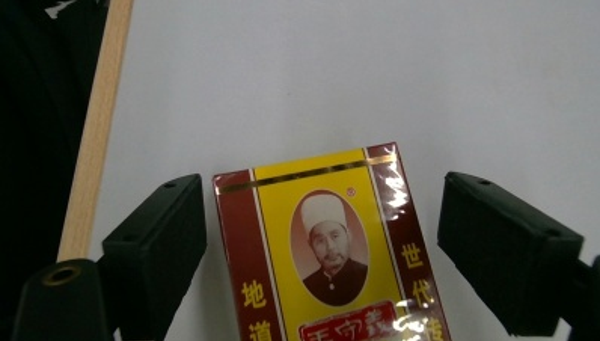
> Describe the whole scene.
A shiny yellow and maroon packet with Chinese characters and an oval portrait of a bearded man in a tall white hat lies on a pale surface. Two black gripper fingers are on either side of it. A light wooden strip runs along the left, with a dark area beyond it.
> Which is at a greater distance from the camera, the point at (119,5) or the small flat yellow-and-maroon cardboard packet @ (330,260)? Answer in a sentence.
Of the point at (119,5) and the small flat yellow-and-maroon cardboard packet @ (330,260), the one sitting further away is the point at (119,5).
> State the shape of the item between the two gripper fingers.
It is rectangular, with straight edges and square corners.
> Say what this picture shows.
A robot gripper's black fingers are on either side of a yellow and maroon packet with a portrait on its front, on a pale surface.
